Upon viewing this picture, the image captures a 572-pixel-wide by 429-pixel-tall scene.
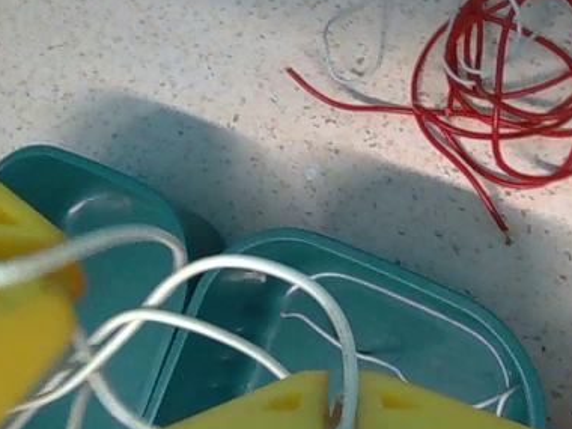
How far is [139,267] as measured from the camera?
37.9 centimetres

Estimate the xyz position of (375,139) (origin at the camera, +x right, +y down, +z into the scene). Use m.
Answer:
(0.050, -0.042, 0.325)

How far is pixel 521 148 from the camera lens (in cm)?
28.9

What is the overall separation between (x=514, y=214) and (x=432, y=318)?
66mm

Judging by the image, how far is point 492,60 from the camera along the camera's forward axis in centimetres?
30.0

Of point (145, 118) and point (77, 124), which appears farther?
point (77, 124)

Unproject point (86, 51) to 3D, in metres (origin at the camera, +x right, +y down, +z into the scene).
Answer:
(-0.143, -0.118, 0.429)

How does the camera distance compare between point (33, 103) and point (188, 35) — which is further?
point (33, 103)

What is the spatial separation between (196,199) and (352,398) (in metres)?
0.30

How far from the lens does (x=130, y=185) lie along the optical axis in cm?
31.1

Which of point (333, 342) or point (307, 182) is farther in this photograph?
point (307, 182)

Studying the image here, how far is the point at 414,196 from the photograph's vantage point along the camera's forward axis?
31.1 cm

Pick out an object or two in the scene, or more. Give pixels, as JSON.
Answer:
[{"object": "white strand", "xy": [368, 41]}]

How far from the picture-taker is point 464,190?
300mm

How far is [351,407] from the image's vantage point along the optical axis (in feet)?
0.27

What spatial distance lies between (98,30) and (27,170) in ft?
0.41

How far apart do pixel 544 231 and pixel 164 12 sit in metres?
0.28

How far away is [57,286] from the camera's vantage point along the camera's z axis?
0.10 m
